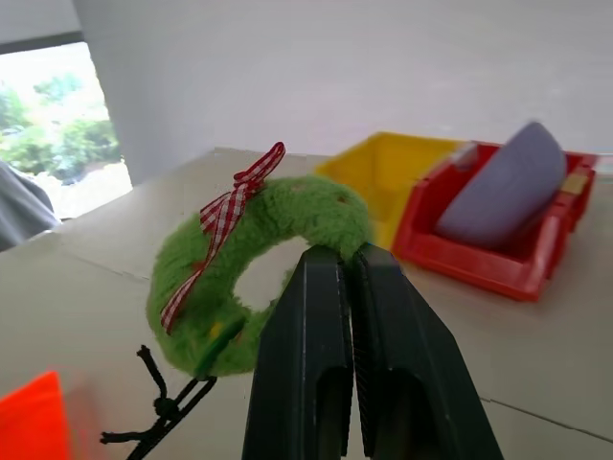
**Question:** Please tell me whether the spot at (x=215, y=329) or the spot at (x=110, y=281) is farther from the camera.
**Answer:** I'd go with the spot at (x=110, y=281).

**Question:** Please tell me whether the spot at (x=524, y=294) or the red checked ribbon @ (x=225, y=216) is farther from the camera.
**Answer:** I'd go with the spot at (x=524, y=294).

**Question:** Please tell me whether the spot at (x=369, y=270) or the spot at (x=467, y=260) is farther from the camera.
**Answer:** I'd go with the spot at (x=467, y=260).

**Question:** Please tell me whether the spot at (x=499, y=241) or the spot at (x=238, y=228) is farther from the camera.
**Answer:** I'd go with the spot at (x=499, y=241).

